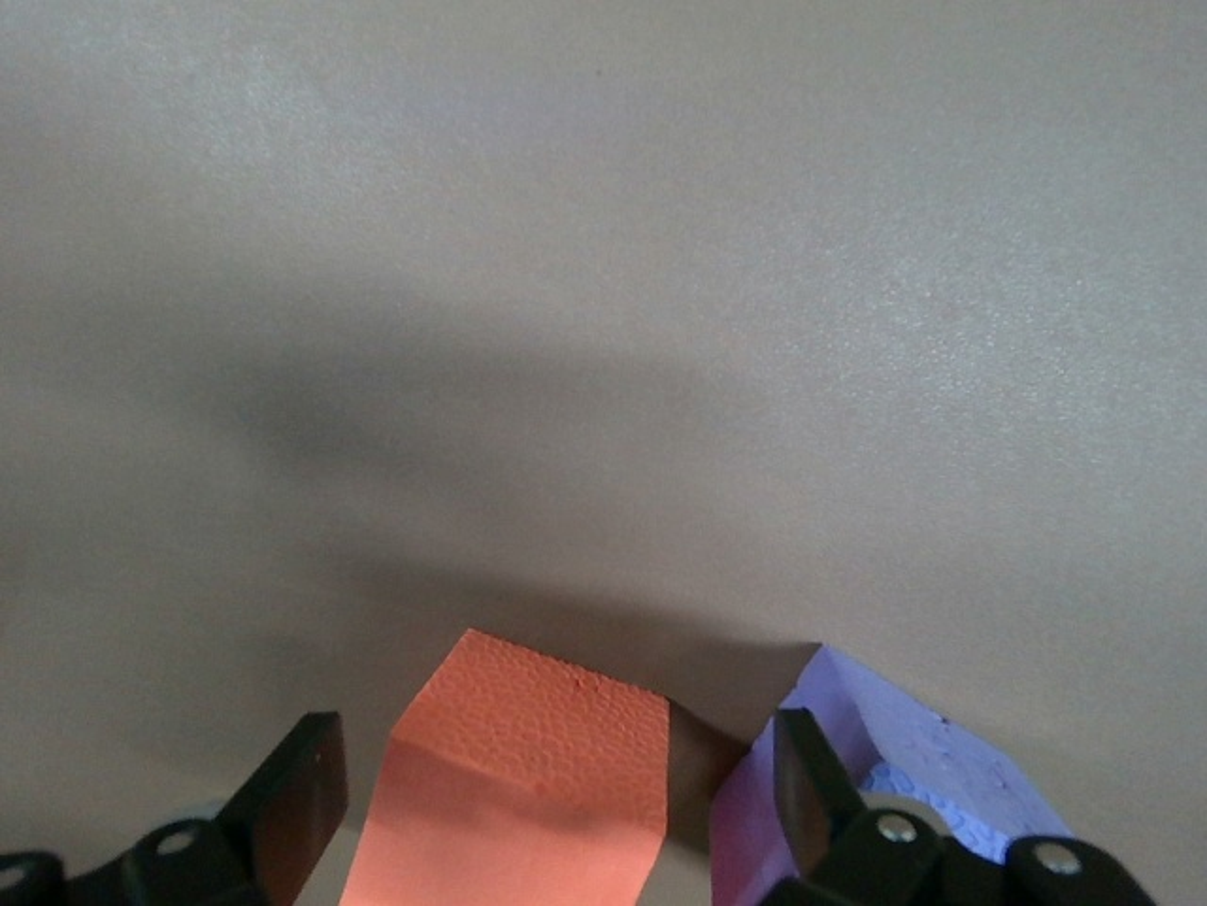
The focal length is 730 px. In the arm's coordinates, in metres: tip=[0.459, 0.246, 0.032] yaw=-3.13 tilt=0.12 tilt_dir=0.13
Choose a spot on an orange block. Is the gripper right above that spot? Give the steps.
Orange block: at (536, 774)
Going straight down, the gripper lands at: (559, 721)
Offset right in the picture ≈ -0.001 m
Offset up in the picture ≈ -0.002 m
Picture right, in the arm's axes = (cos(yaw), sin(yaw)) = (cos(-3.13), sin(-3.13)) = (-1.000, -0.012)
Picture up, in the arm's axes = (-sin(yaw), cos(yaw)) = (0.012, -1.000)
Move = offset right · picture right + offset up · picture up = -0.001 · (-1.000, -0.012) + (-0.002) · (0.012, -1.000) = (0.001, 0.002) m
Target = tip + move = (0.459, 0.246) + (0.001, 0.002) = (0.460, 0.248) m
Length of the move = √(0.001² + 0.002²) = 0.002 m
Lined up (within 0.02 m)? 0.002 < 0.02, so yes
